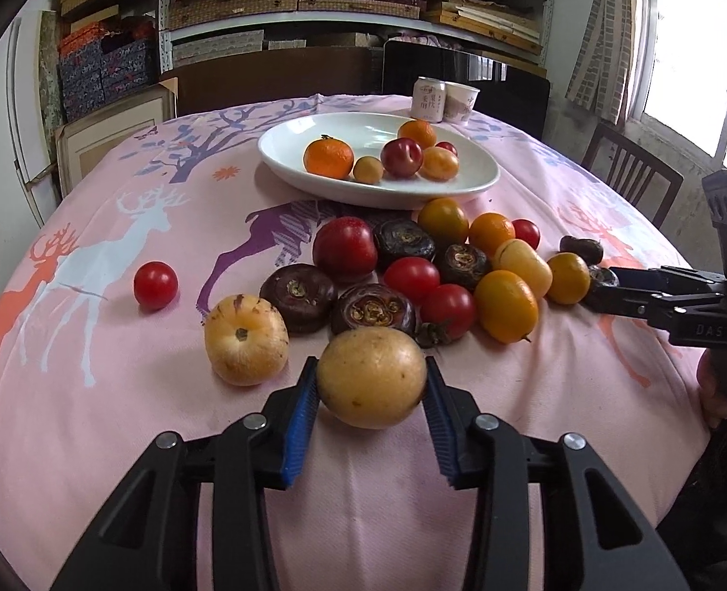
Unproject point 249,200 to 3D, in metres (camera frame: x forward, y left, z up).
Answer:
(0.250, 0.104, 0.086)

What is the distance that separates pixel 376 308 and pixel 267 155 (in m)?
0.177

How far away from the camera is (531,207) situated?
281 millimetres

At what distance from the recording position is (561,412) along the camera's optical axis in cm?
12.2

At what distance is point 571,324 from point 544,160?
363 mm

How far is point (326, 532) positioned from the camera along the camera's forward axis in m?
0.087

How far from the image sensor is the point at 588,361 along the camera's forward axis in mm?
146

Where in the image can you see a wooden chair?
(633, 175)

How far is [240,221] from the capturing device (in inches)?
8.95

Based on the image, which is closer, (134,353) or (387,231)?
(134,353)

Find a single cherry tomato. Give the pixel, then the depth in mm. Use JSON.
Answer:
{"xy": [155, 285], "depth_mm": 148}

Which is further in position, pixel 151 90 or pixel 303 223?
pixel 151 90

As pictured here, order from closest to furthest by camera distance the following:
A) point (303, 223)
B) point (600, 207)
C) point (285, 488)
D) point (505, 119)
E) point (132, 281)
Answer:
point (285, 488) → point (132, 281) → point (303, 223) → point (600, 207) → point (505, 119)

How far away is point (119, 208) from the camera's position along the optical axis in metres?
0.233

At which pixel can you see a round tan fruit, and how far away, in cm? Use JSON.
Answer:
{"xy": [372, 385], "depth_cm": 9.4}

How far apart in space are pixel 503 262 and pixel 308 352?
12.5 centimetres

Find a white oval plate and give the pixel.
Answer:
(286, 165)

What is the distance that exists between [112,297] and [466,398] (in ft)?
0.726

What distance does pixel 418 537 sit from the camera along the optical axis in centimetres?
8.5

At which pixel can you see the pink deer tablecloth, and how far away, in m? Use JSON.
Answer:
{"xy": [130, 410], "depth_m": 0.108}

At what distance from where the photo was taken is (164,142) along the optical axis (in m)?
0.392

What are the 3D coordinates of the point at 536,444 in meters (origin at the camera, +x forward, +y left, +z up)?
(0.068, -0.049, -0.043)
